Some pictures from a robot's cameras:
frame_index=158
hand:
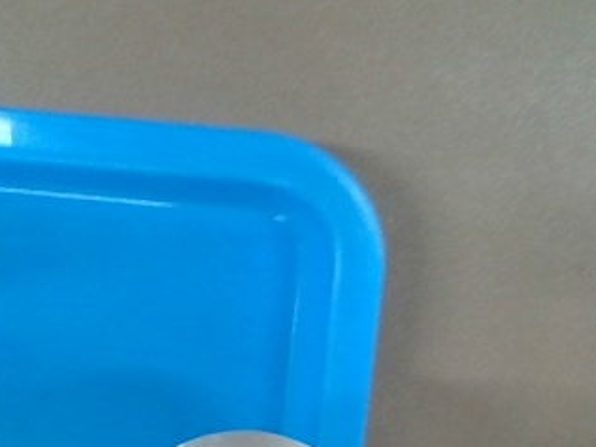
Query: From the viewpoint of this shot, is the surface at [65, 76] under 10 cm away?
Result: No
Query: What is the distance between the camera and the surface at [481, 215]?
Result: About 23.4 cm
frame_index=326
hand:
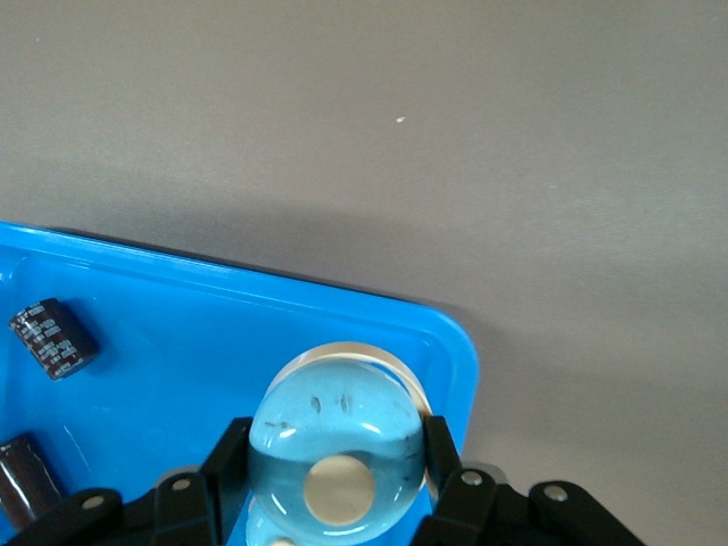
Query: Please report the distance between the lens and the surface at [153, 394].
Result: About 29.5 cm
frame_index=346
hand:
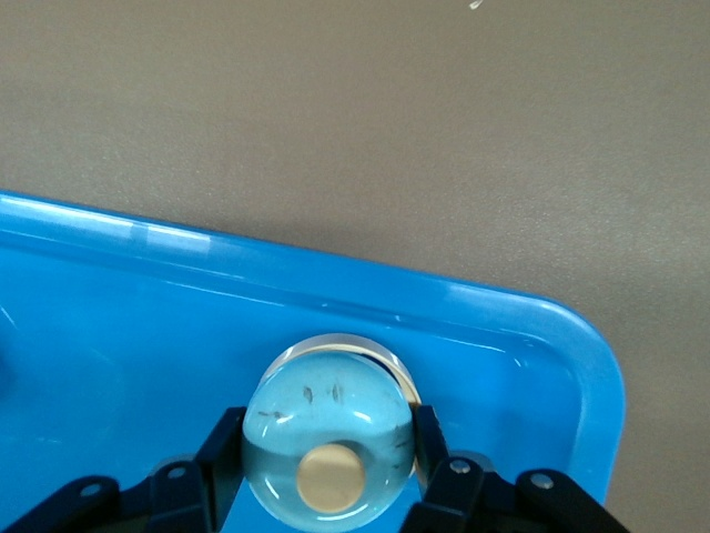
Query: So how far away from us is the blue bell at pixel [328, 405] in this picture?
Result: About 12.7 cm
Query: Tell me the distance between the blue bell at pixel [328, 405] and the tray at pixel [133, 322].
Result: About 9.7 cm
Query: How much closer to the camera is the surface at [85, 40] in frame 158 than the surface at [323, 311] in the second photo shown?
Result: 4.0 cm
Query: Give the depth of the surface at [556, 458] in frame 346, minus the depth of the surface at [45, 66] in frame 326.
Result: -13.5 cm
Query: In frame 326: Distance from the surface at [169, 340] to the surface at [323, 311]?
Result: About 10.6 cm
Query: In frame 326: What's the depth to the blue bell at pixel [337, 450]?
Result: About 12.3 cm
